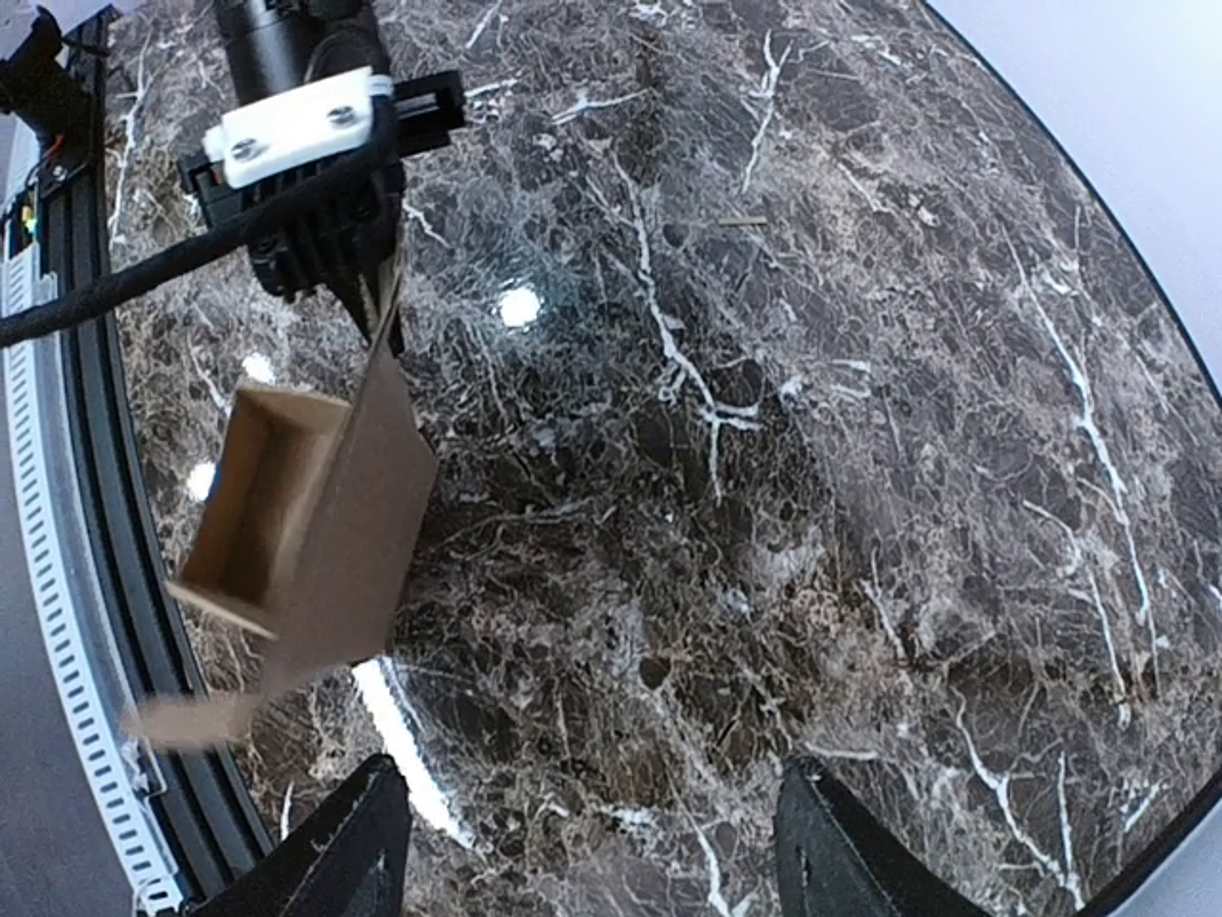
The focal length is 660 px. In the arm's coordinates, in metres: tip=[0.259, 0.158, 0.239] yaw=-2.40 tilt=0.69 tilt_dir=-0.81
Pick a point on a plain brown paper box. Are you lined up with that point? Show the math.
Plain brown paper box: at (298, 459)
Spot straight below the gripper: (606, 675)
Offset right in the image ≈ -0.169 m
Offset up in the image ≈ 0.111 m
Image right, in the arm's axes = (cos(yaw), sin(yaw)) = (cos(-2.40), sin(-2.40)) = (-0.737, -0.675)
Image up, in the arm's axes = (-sin(yaw), cos(yaw)) = (0.675, -0.737)
Move = offset right × image right + offset up × image up = -0.169 × (-0.737, -0.675) + 0.111 × (0.675, -0.737) = (0.199, 0.032) m
New position = tip + move = (0.259, 0.158) + (0.199, 0.032) = (0.458, 0.190) m
Length of the move = √(0.199² + 0.032²) = 0.202 m
Lined up (within 0.02 m)? 0.202 ≥ 0.02, so no
